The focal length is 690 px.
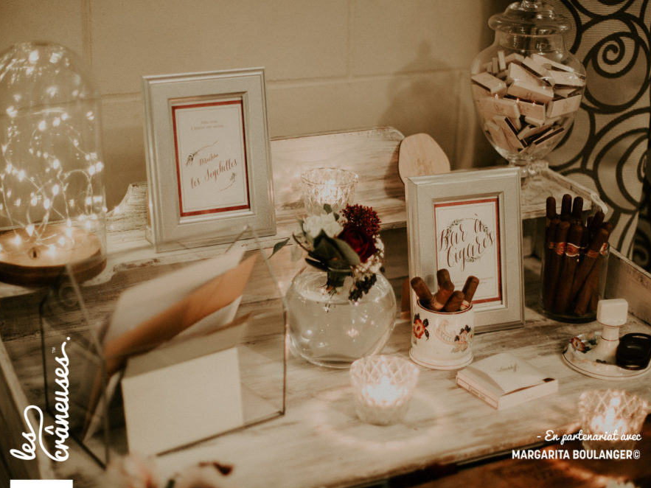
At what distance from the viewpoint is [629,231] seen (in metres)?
1.64

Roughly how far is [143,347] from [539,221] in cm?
110

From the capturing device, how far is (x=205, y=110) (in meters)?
1.16

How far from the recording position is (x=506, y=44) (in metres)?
1.38

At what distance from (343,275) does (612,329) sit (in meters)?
0.48

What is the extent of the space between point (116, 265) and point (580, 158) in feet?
3.52

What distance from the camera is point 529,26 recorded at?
136 centimetres

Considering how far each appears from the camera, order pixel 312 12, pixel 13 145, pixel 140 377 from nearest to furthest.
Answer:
1. pixel 140 377
2. pixel 13 145
3. pixel 312 12

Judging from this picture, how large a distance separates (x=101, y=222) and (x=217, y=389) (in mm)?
380

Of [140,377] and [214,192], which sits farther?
[214,192]

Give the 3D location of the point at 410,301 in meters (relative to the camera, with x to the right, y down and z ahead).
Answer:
(0.16, 0.11, 1.34)

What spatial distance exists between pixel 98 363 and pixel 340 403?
1.29ft

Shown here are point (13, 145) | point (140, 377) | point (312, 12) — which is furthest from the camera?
point (312, 12)

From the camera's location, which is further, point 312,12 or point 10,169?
point 312,12

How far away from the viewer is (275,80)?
141 cm

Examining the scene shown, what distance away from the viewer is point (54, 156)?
118 centimetres

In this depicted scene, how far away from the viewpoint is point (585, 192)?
4.72 feet

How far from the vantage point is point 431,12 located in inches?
59.0

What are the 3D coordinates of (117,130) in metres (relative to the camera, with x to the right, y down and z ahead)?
(-0.39, -0.21, 1.30)

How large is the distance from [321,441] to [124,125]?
27.4 inches

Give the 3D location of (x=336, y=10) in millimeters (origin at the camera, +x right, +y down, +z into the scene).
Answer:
(22, -475, 1411)

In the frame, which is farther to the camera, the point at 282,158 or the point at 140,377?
the point at 282,158

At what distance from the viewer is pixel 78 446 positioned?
38.4 inches
